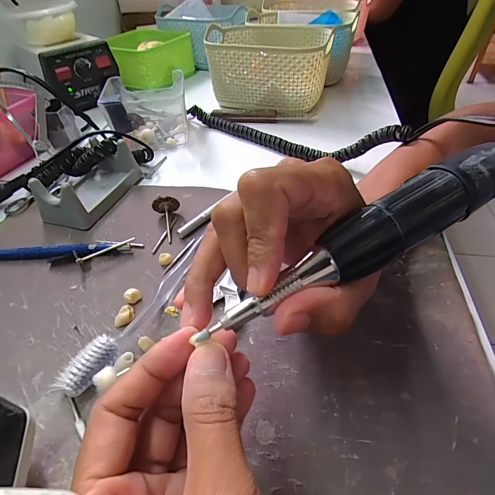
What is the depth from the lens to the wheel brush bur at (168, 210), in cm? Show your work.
Edges: (178, 200), (169, 243)
True size across the view ~ 3.9 cm
Size in pixels = sqrt((178 - 169)**2 + (243 - 200)**2) = 44 px
Focal length ~ 320 px
Distance from the camera = focal length * true size / size in pixels = 320 * 3.9 / 44 = 28.4 cm
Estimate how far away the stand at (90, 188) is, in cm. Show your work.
Edges: (39, 214), (141, 170)
True size across the view ~ 10.8 cm
Size in pixels = sqrt((141 - 39)**2 + (214 - 170)**2) = 111 px
Distance from the camera = focal length * true size / size in pixels = 320 * 10.8 / 111 = 31.1 cm
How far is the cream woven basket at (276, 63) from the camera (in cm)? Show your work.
Edges: (203, 41), (333, 41)
True size across the view ~ 18.9 cm
Size in pixels = 333 - 203 = 130 px
Distance from the camera = focal length * true size / size in pixels = 320 * 18.9 / 130 = 46.5 cm
